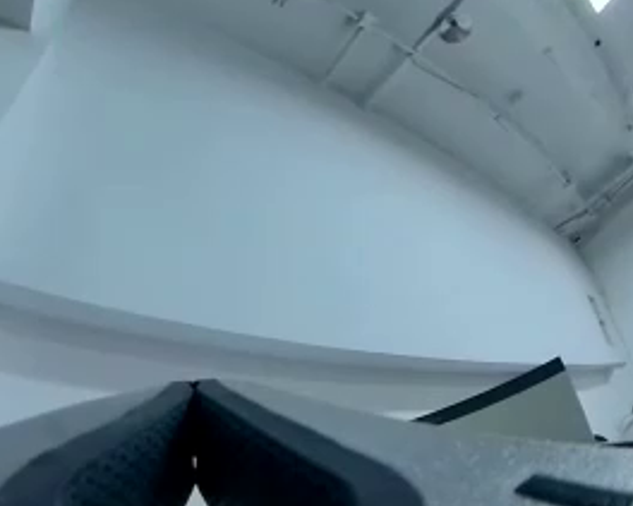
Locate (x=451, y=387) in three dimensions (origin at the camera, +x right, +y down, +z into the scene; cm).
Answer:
(60.7, 58.2, 163.8)

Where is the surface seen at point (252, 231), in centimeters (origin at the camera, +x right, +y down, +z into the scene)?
(-18.7, -6.4, 108.9)

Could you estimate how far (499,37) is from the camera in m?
2.31

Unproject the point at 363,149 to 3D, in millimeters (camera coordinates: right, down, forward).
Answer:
(257, -528, 1910)

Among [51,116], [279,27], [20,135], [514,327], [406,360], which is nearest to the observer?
[20,135]

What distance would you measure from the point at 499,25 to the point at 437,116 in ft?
2.51

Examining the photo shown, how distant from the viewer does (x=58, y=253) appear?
656 mm

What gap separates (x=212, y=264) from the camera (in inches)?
36.59

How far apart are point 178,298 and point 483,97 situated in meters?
2.81

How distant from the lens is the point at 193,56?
142.6cm

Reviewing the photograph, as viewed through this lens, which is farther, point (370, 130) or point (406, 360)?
point (370, 130)

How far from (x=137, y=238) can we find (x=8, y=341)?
1.325ft

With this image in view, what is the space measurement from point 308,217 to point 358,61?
128.0 cm

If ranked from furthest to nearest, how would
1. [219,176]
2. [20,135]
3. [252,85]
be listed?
[252,85] > [219,176] > [20,135]

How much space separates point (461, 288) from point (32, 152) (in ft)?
5.92

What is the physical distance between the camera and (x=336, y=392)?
1.21m

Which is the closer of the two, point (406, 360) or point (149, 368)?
point (149, 368)

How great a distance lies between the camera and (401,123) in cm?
252.0

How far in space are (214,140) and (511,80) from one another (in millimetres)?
2539

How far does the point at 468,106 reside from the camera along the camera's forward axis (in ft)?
8.17

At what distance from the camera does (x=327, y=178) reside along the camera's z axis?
1.53m

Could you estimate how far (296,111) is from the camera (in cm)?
169.2

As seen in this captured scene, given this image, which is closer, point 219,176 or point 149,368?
point 149,368
